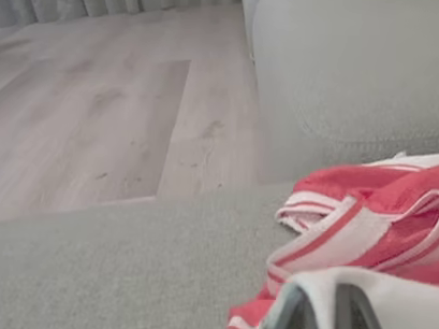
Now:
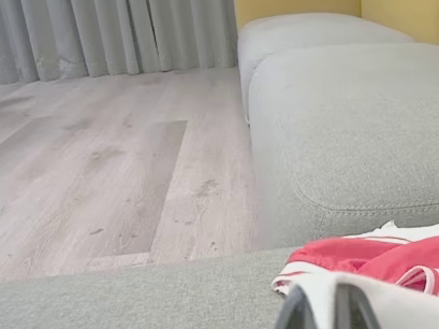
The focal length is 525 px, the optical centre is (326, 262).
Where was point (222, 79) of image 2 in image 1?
[226, 16]
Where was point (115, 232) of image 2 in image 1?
[120, 176]
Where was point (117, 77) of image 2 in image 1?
[117, 17]
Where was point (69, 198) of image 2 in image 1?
[72, 142]
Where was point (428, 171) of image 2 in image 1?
out of view
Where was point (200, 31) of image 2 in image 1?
out of view
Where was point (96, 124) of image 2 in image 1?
[97, 65]
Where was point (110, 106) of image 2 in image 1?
[110, 47]
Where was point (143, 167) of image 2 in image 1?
[146, 109]
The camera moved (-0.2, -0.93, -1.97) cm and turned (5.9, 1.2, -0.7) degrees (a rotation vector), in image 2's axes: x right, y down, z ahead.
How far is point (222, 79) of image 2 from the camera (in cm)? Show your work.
Same point in image 1: (226, 16)
Lens distortion: small
With the camera's turn undone = (226, 16) rotated by (-5.9, -1.2, 0.7) degrees = (222, 77)
Disparity in y = 77 - 79 = -2 px, too small to triangulate
Depth ≈ 298.7 cm
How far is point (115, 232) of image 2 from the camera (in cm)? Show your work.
Same point in image 1: (120, 176)
Lens distortion: small
With the camera's turn undone = (120, 176) rotated by (-5.9, -1.2, 0.7) degrees = (110, 228)
Disparity in x = 110 - 115 = -5 px, too small to triangulate
Depth ≈ 127.4 cm
